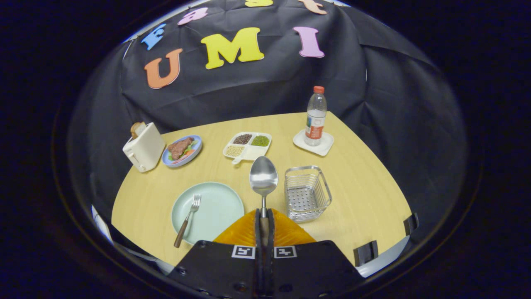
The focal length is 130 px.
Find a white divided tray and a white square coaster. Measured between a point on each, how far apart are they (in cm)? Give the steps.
White divided tray: pixel (247, 145), depth ≈ 46.8 cm
White square coaster: pixel (323, 146), depth ≈ 44.7 cm
Offset in the image plane ≈ 26.7 cm
Depth offset = 46.8 - 44.7 = 2.1 cm
Straight-line distance = sqrt(offset in the image plane^2 + depth offset^2) = sqrt(26.7^2 + 2.1^2) = 26.8 cm
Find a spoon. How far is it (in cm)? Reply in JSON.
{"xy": [263, 179], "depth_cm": 16.8}
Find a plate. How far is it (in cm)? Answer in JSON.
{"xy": [220, 203], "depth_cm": 29.8}
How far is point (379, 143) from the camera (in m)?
0.707
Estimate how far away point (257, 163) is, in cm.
18.4
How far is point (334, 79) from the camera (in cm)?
68.2
